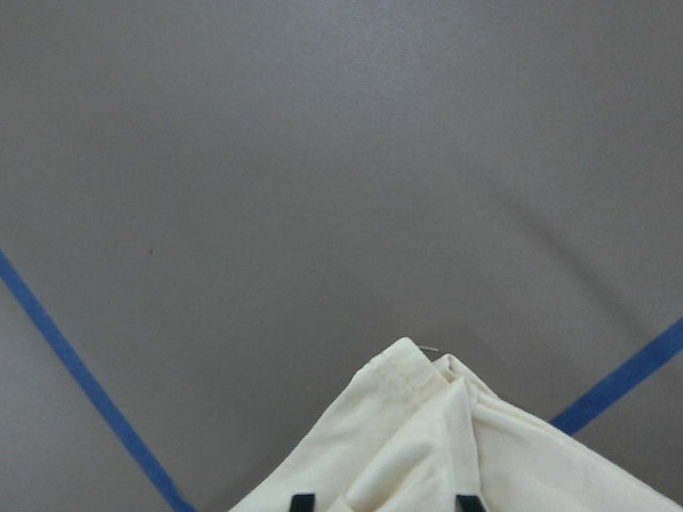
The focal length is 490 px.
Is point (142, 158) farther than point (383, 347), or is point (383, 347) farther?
point (142, 158)

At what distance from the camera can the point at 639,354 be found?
199 millimetres

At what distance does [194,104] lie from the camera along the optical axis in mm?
248

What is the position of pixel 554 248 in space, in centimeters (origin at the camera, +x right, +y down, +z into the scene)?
(8.8, -0.3, 20.6)

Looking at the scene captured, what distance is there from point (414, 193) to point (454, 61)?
6.1 centimetres

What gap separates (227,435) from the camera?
0.238 meters

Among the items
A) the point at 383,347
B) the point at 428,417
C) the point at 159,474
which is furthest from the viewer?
the point at 159,474

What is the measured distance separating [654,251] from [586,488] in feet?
0.316

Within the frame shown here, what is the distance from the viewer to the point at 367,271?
0.225 meters

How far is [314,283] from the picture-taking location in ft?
0.758

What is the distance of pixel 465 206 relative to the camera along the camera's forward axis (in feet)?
0.707

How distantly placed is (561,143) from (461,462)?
13.6cm

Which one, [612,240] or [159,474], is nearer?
[612,240]

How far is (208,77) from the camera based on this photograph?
0.247m

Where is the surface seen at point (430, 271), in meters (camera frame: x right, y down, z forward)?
(0.039, 0.008, 0.218)

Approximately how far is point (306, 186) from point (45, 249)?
15.0 centimetres

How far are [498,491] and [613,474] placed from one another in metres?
0.042

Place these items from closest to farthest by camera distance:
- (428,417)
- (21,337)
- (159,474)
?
1. (428,417)
2. (159,474)
3. (21,337)

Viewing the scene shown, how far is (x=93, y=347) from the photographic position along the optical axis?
25.8cm

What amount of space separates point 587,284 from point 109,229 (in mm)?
230

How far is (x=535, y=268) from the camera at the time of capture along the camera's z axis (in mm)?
208

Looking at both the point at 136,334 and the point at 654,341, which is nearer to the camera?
the point at 654,341

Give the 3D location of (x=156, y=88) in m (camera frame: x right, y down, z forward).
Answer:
(-0.096, -0.086, 0.253)
